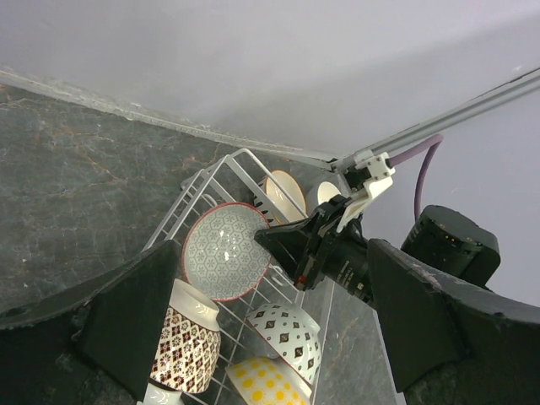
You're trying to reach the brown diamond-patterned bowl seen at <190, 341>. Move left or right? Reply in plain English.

To bring the tool in line with the brown diamond-patterned bowl seen at <190, 341>, nudge it left.

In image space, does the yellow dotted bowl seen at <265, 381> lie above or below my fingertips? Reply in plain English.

In the frame, the yellow dotted bowl seen at <265, 381> is below the fingertips.

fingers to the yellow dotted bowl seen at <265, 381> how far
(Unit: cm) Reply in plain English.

The yellow dotted bowl seen at <265, 381> lies roughly 25.2 centimetres from the fingertips.

